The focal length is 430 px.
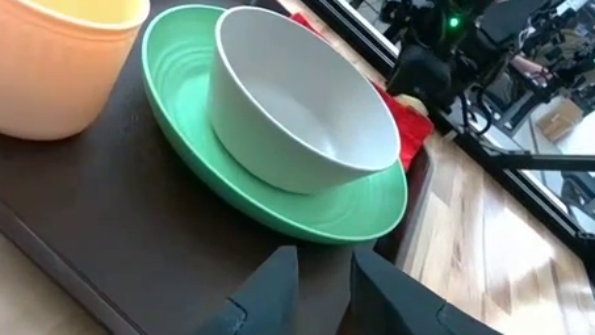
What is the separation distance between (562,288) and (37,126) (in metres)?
0.648

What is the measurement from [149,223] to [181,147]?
5.1cm

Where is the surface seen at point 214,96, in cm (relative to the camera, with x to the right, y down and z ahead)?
(-5.9, -5.0, 30.7)

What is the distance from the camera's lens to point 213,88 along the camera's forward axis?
30.6 centimetres

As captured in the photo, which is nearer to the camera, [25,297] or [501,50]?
[25,297]

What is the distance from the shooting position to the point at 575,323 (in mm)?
534

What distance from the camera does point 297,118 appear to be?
0.410 metres

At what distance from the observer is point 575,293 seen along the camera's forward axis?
1.969 ft

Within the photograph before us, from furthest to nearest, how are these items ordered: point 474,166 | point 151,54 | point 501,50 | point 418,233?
point 474,166 → point 501,50 → point 418,233 → point 151,54

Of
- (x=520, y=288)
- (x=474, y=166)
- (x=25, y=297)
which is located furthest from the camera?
(x=474, y=166)

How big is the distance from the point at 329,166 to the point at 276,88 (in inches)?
5.71

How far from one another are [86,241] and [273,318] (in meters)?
0.195

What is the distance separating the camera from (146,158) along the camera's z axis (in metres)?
0.290

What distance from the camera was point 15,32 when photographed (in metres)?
0.182

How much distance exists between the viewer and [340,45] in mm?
684

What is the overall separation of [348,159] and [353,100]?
6.2 centimetres

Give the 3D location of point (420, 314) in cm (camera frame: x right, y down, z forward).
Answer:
(2.0, 2.4, 6.9)

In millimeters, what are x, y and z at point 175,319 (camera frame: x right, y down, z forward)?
(-67, 83, 226)

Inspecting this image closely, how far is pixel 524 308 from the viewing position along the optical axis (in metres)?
0.478

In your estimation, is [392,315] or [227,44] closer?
[392,315]

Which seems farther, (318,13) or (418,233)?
(318,13)

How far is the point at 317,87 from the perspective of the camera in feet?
1.365

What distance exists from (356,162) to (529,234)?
42.3 cm
